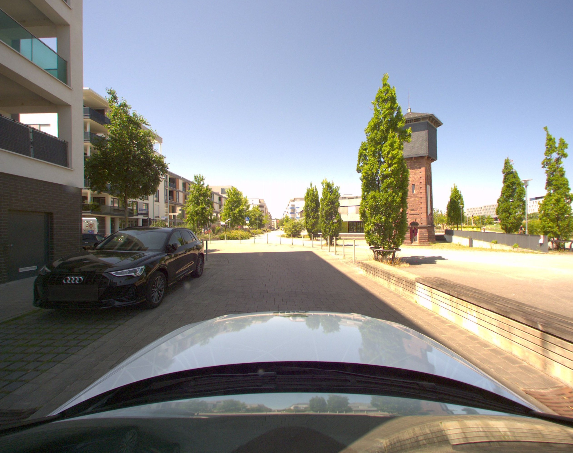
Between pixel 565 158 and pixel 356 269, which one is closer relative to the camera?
pixel 356 269

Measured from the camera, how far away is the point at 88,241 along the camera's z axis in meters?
3.66

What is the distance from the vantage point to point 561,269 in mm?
7844

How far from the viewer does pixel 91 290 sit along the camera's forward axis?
364 cm

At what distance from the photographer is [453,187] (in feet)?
122

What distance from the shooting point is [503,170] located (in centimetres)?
1848

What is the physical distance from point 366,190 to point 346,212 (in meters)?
47.3

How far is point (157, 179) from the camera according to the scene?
14.1 meters

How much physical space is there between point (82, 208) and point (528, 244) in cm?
2308

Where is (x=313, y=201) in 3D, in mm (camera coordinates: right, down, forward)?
(3185, -2901, 26238)

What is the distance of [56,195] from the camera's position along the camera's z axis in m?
7.42

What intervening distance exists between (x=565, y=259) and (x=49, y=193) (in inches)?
804

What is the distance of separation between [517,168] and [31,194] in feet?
96.0

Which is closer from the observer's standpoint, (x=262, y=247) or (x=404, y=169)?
(x=404, y=169)

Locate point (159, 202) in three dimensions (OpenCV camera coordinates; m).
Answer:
(-23.55, -4.41, 40.86)

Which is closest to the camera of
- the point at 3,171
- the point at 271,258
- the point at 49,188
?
the point at 3,171

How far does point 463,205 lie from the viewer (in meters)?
33.7

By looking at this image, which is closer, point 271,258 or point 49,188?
point 49,188

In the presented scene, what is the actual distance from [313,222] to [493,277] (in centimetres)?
1973

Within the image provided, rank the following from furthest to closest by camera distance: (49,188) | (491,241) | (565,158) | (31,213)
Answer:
(491,241)
(565,158)
(49,188)
(31,213)

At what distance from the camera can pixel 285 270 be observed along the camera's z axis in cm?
770

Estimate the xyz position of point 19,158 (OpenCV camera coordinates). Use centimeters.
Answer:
(-762, -189, 633)

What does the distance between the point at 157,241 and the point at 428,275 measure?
8.15 meters
